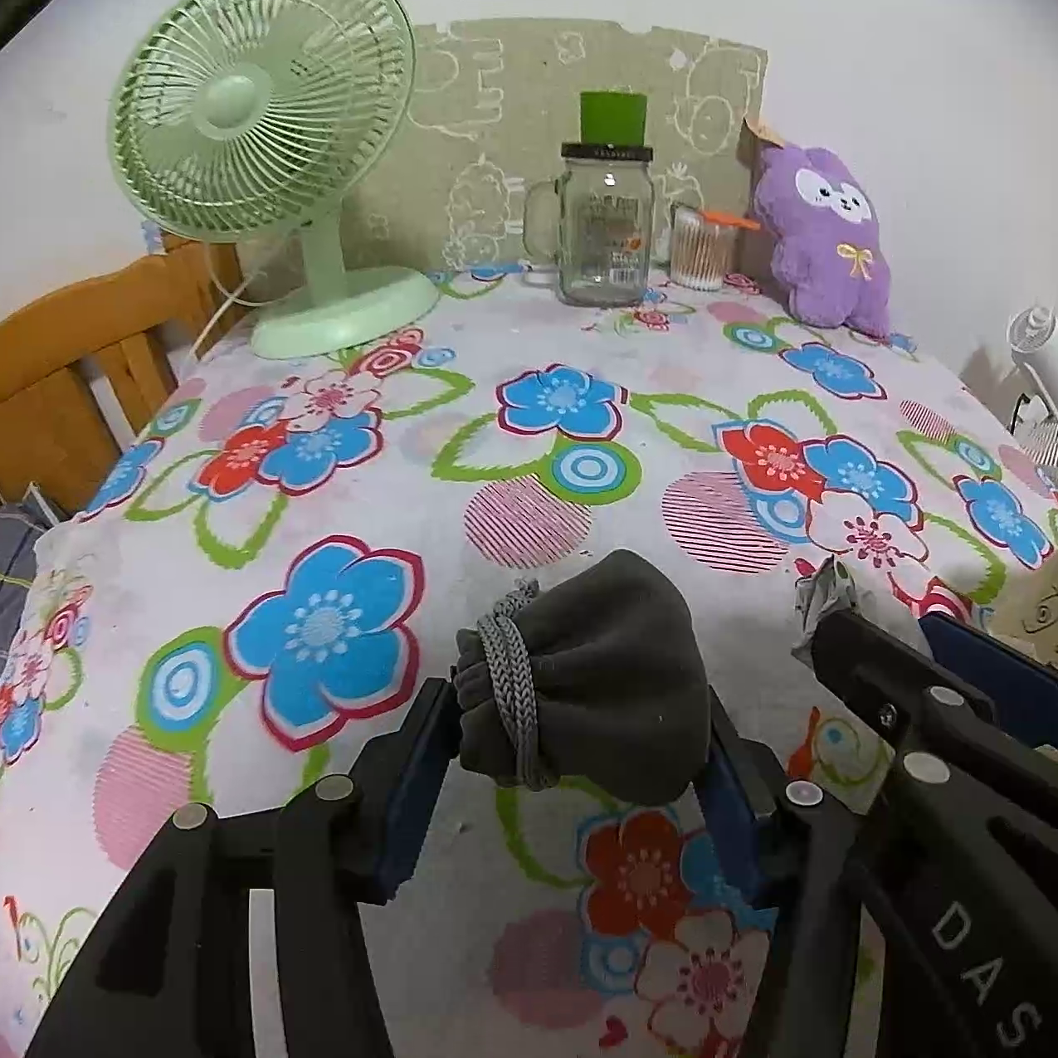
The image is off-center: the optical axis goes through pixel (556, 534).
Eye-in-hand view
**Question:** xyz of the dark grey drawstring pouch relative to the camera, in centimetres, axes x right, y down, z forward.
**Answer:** (0.7, 2.3, 9.9)

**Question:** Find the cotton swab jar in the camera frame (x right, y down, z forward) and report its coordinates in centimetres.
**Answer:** (13.0, -29.8, 40.7)

